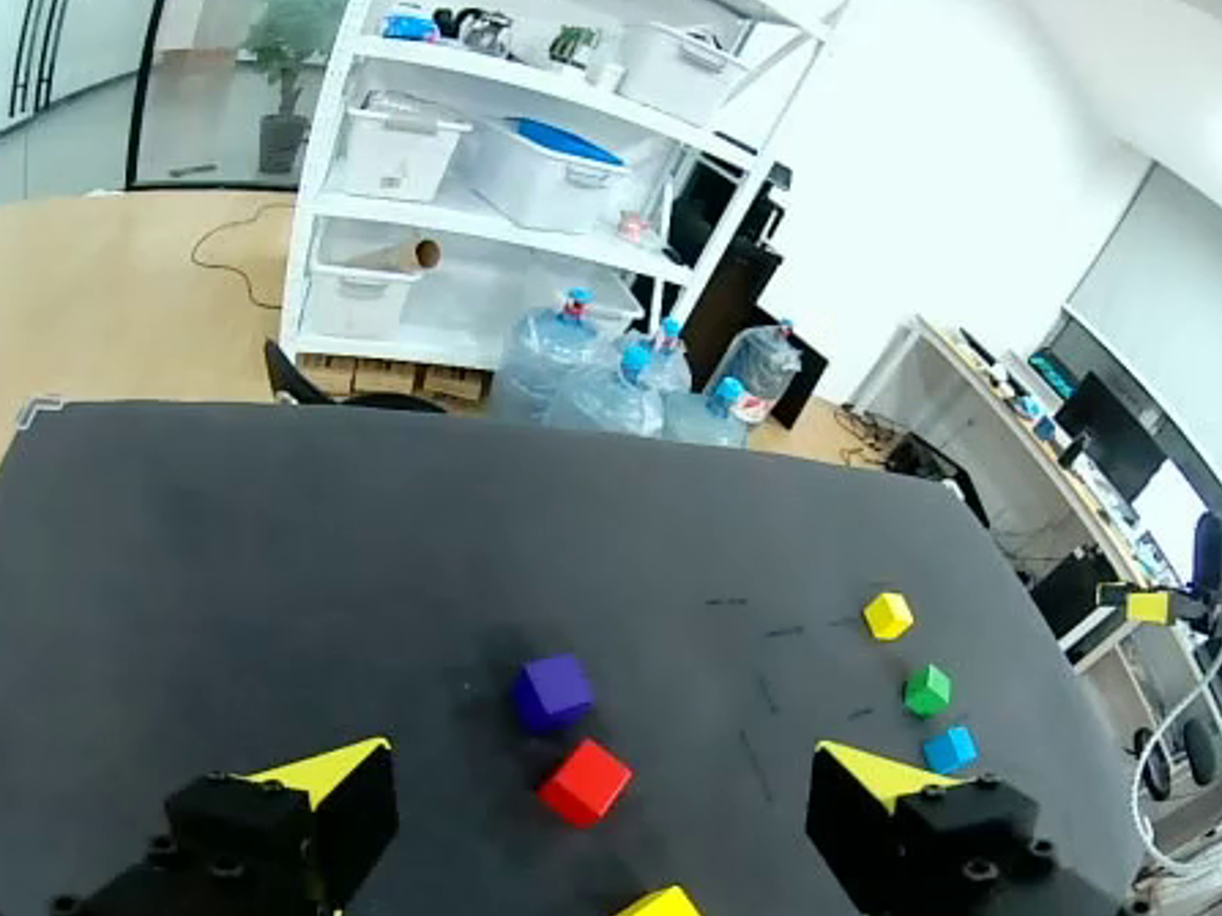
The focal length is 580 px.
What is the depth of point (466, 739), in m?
0.28
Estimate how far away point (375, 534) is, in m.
0.34
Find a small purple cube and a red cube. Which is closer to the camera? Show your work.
Small purple cube: pixel (553, 693), depth ≈ 28.4 cm
Red cube: pixel (583, 788), depth ≈ 25.6 cm
Compare the depths: 25.6 < 28.4
Closer: red cube
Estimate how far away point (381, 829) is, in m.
0.10
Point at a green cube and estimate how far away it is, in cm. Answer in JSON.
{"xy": [930, 690], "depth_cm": 41.3}
